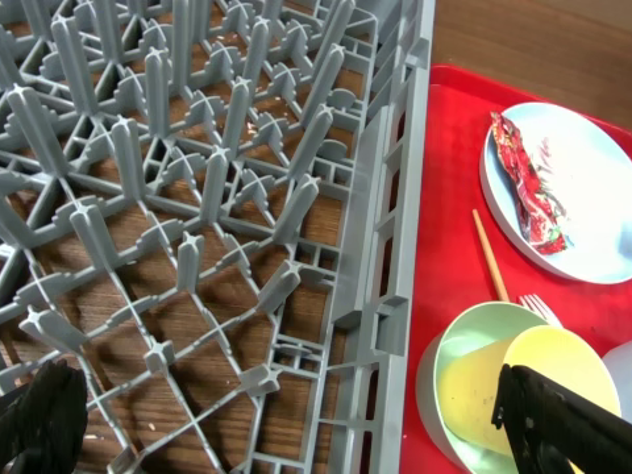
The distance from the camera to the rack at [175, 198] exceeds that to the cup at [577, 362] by 4.5 cm.
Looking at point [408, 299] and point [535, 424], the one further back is point [408, 299].
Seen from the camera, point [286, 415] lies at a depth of 27.5 cm.
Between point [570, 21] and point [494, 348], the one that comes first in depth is point [494, 348].
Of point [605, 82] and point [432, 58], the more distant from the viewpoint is point [605, 82].
